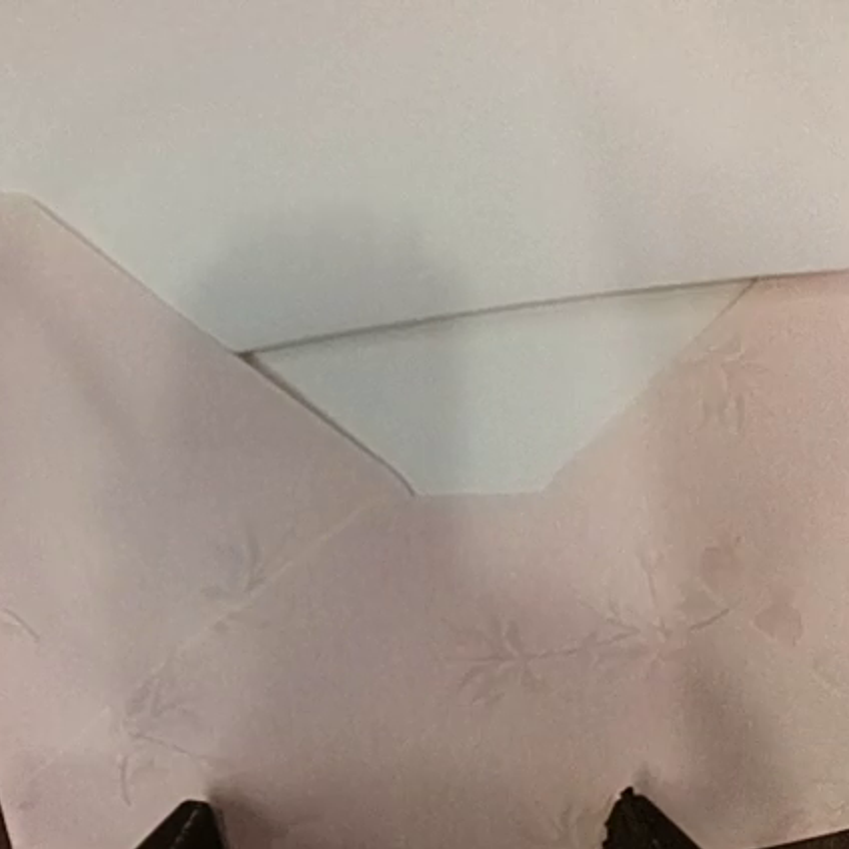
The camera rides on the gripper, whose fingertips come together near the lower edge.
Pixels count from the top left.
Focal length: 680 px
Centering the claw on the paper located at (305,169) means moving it 16 millimeters left and 91 millimeters up.
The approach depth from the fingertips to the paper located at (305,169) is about 38 millimeters.
